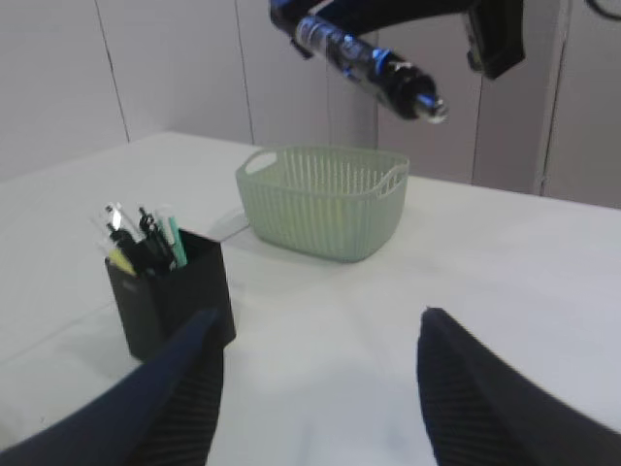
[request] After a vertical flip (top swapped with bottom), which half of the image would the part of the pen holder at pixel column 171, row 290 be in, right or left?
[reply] left
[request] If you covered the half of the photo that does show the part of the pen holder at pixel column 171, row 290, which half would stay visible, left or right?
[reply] right
